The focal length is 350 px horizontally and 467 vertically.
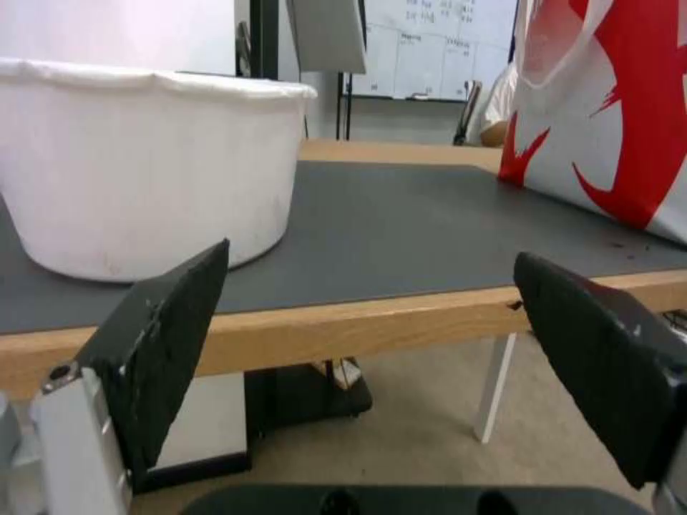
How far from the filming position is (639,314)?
0.275ft

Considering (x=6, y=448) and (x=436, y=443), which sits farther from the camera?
(x=436, y=443)

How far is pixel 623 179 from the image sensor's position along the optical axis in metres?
0.39

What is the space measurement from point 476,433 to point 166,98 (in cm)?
137.1

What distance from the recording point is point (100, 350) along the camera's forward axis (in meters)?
0.07

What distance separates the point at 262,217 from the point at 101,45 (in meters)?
0.66

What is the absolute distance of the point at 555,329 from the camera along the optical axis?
3.96 inches

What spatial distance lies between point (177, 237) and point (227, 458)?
0.99 m

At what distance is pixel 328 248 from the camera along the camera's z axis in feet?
1.04

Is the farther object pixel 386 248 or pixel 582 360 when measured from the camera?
pixel 386 248

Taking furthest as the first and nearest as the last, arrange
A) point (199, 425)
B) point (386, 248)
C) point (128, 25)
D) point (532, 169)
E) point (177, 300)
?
point (199, 425) > point (128, 25) > point (532, 169) > point (386, 248) > point (177, 300)

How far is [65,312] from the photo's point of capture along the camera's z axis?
0.22 meters

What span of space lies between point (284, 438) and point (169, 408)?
1.22 meters

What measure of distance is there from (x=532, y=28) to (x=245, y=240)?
425 mm

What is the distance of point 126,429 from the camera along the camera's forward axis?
0.07 metres

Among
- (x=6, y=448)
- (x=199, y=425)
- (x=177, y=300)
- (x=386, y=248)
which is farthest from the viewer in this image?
(x=199, y=425)

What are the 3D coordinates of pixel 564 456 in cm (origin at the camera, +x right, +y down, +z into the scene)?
(79.4, 53.8, 124.2)

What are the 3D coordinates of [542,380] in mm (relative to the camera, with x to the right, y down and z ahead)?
(896, 415, 1565)

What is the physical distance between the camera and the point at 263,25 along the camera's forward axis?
34.98 inches

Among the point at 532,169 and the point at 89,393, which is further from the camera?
the point at 532,169

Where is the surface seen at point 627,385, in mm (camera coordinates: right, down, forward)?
(64, 22, 78)

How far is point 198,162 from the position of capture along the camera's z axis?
0.22 metres

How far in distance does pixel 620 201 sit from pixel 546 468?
3.513 feet
